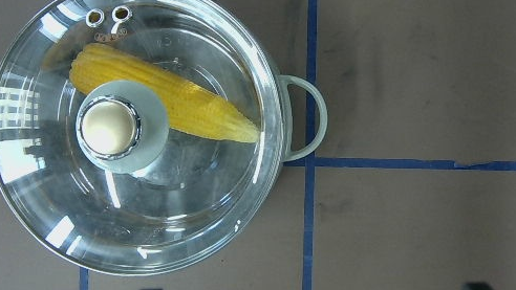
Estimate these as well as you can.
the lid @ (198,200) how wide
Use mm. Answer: ~240 mm
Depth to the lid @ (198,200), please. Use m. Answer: ~0.479 m
